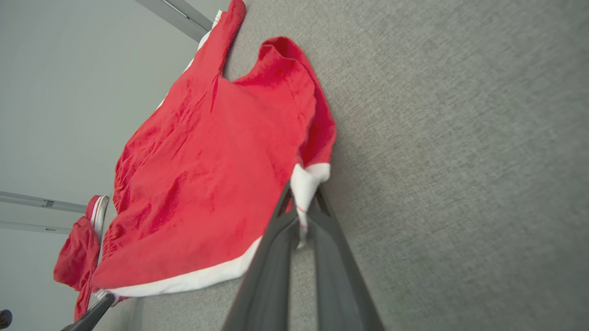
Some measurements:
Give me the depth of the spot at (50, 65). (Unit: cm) 56.1 centimetres.
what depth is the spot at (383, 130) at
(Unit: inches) 4.2 inches.
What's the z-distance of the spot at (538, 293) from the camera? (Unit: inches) 2.6 inches.
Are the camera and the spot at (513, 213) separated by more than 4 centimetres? Yes.
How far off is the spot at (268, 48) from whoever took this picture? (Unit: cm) 16.0 centimetres.
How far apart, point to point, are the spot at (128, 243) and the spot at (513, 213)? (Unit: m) 0.309 metres.
